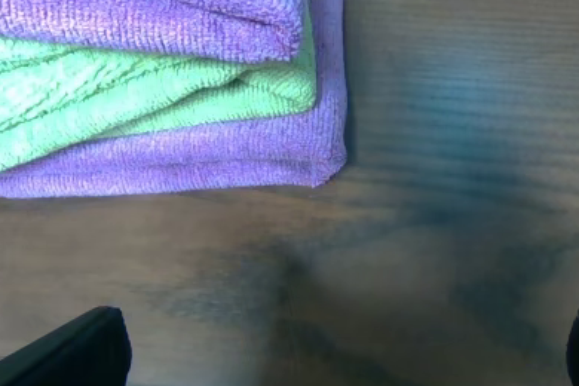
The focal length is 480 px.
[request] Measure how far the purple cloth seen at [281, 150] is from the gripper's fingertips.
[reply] about 0.091 meters
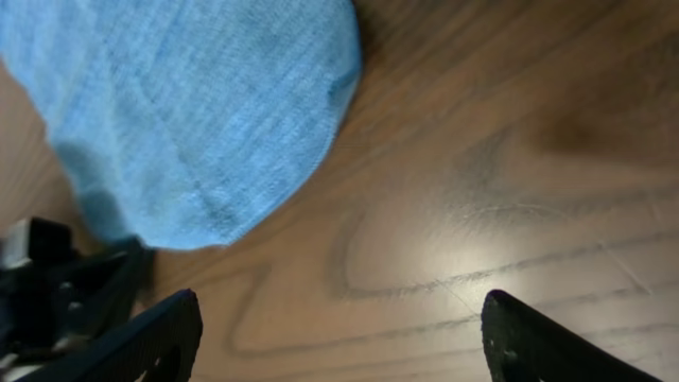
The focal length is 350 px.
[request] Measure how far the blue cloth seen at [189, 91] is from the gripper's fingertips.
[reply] about 0.168 meters
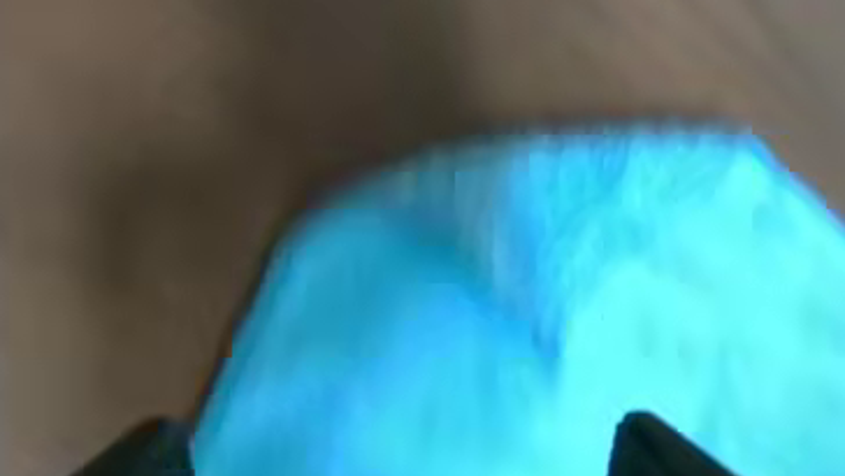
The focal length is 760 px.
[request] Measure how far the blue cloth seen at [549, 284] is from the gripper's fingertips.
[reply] about 0.131 meters
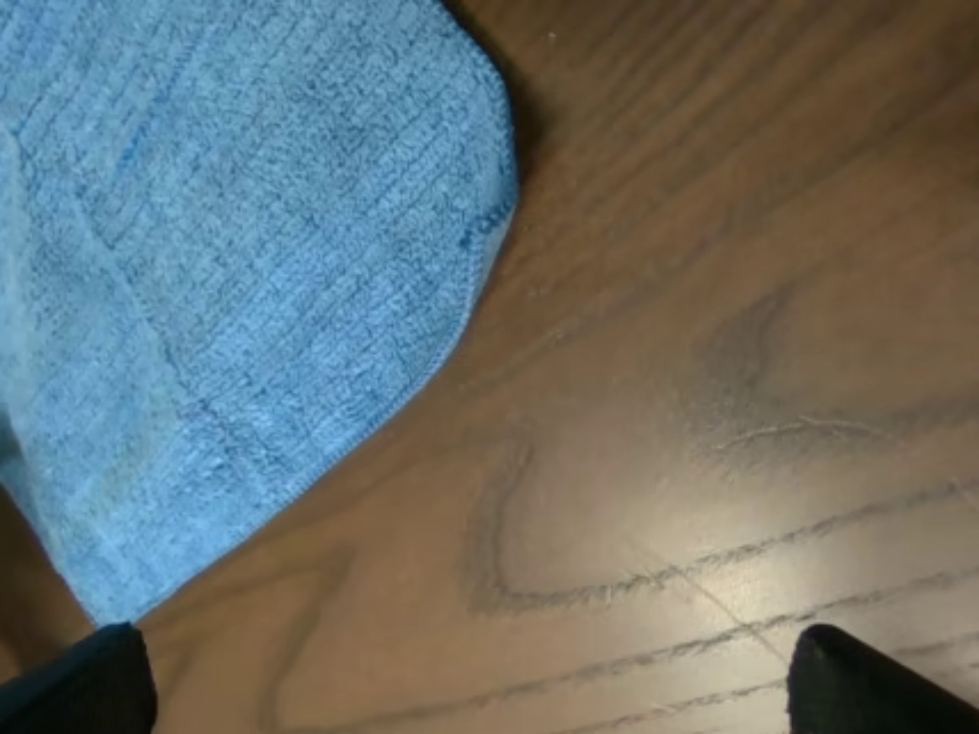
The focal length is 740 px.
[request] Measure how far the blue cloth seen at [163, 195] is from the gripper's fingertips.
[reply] about 0.195 meters
